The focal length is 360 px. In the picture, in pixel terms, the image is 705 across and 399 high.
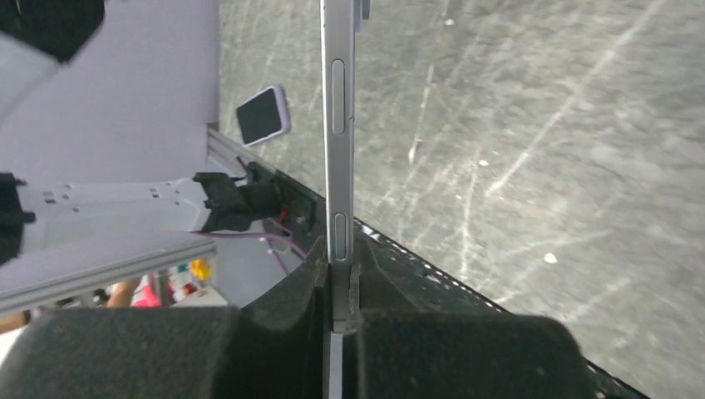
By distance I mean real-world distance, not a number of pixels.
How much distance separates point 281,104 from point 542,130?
0.39 m

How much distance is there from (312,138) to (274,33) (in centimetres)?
18.0

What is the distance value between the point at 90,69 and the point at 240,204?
1.207 feet

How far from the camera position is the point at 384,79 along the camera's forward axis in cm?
42.4

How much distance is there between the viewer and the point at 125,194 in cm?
43.8

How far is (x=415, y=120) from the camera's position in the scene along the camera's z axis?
1.320 ft

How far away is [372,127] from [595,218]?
260 millimetres

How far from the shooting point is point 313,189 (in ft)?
1.85

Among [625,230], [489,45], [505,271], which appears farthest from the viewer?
[505,271]

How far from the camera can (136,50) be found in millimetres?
644

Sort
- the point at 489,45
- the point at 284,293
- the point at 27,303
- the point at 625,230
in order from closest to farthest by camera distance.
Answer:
the point at 284,293 → the point at 625,230 → the point at 489,45 → the point at 27,303

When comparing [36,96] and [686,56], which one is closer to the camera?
[686,56]

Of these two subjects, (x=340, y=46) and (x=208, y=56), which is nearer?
(x=340, y=46)

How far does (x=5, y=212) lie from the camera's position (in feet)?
1.14

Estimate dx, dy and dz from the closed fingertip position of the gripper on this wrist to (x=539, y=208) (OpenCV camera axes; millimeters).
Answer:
(168, -9, 174)

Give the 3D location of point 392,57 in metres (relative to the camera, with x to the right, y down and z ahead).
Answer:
(0.038, -0.159, 0.409)

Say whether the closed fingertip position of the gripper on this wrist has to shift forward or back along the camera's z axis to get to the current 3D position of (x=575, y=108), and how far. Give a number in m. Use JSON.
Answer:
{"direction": "forward", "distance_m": 0.140}

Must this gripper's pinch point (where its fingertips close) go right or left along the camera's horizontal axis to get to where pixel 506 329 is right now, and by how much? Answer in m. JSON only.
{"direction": "right", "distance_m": 0.019}

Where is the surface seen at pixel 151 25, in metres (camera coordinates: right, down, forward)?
(-0.374, -0.311, 0.645)

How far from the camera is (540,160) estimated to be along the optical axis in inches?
12.39

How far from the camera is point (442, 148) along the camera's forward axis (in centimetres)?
38.4

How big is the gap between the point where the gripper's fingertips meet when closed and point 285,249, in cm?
51.8

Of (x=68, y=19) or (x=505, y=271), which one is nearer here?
(x=68, y=19)

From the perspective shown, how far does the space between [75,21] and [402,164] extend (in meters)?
0.32

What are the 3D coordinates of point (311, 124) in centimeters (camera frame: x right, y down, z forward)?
(-7.1, -10.9, 53.6)

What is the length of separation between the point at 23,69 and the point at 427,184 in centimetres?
35.6

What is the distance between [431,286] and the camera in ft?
1.40
